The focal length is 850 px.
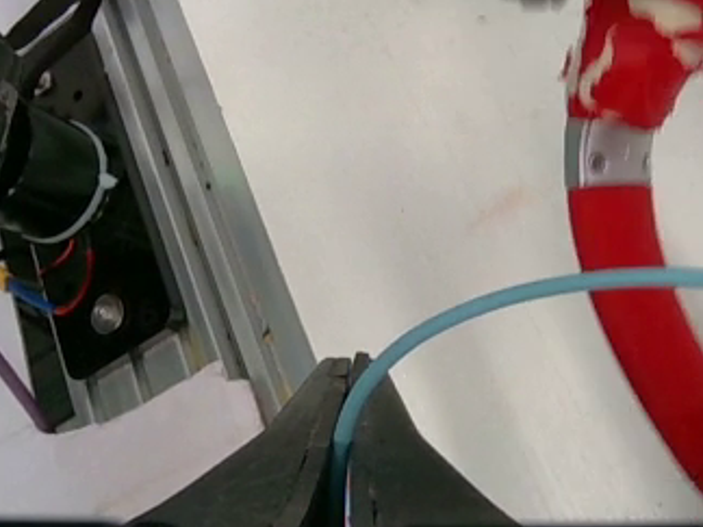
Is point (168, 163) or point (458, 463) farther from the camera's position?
point (168, 163)

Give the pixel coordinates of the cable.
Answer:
[669,278]

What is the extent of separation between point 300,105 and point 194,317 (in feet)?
0.376

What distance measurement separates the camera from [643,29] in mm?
163

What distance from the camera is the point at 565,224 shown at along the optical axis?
0.339 meters

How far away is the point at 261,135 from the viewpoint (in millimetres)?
418

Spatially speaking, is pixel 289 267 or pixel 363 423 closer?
pixel 363 423

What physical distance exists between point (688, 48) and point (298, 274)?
0.247m

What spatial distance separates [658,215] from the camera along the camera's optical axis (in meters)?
0.323

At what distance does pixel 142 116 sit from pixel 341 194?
0.468 feet

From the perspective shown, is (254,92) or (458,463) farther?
(254,92)

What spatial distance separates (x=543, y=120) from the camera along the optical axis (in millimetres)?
353

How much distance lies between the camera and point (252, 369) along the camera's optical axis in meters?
0.401

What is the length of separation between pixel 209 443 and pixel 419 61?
0.199 m

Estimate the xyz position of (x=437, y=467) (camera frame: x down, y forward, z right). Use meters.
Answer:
(0.023, 0.095, 0.010)

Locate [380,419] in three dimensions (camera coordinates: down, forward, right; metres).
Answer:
(0.021, 0.111, 0.004)

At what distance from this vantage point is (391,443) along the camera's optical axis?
102mm

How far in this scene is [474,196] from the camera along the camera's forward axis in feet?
1.181
